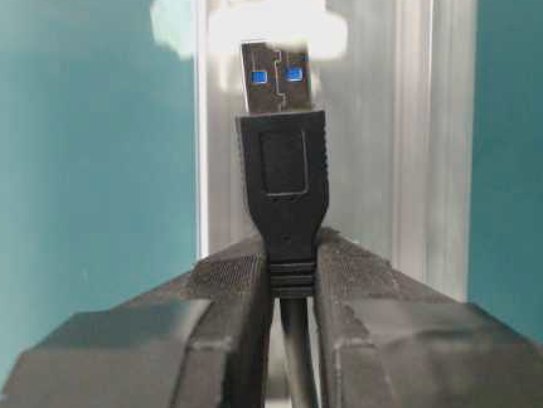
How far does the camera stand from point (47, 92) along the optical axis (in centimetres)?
19.1

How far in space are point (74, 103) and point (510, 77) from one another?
109mm

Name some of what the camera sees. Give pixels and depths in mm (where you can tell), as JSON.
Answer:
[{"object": "long silver aluminium rail", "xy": [411, 98], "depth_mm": 184}, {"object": "thin black USB cable", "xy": [279, 180]}, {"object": "translucent white plastic ring clip", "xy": [276, 28]}]

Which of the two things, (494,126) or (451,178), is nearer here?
(451,178)

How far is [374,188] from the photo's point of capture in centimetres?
18.6

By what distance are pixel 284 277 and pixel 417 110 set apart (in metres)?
0.06

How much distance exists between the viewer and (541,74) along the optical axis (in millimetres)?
209

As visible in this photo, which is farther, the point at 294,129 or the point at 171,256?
the point at 171,256

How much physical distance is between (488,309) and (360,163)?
0.196 ft

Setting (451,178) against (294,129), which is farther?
(451,178)

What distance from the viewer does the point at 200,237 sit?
195 mm

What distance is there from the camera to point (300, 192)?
0.15 m

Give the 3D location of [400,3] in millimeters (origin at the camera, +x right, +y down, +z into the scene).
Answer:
(29, -45, 182)

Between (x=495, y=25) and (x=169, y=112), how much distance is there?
0.09m

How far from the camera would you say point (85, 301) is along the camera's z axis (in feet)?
0.65

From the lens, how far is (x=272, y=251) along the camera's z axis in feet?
0.49

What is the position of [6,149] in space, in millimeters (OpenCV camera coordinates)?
(-61, -13, 192)

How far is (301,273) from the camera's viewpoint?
15.3cm
